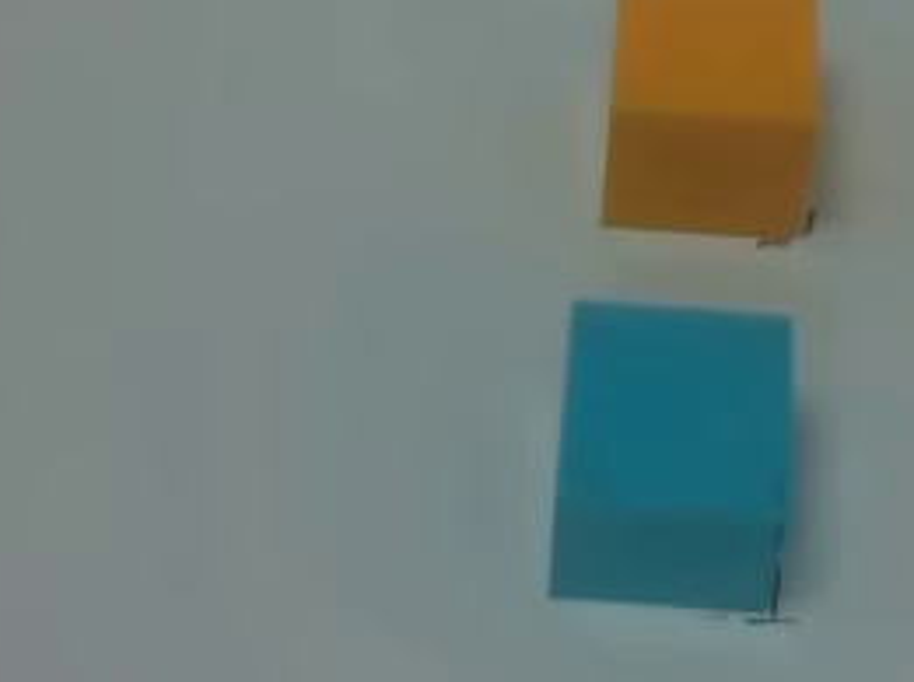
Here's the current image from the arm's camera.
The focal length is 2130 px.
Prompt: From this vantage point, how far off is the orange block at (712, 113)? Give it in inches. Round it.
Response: The depth is 16 in.

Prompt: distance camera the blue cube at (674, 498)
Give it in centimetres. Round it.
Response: It's 36 cm away.

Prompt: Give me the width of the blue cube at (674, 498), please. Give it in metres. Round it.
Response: roughly 0.04 m

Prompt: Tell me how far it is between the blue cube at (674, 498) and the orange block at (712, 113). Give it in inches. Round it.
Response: I get 3 in.

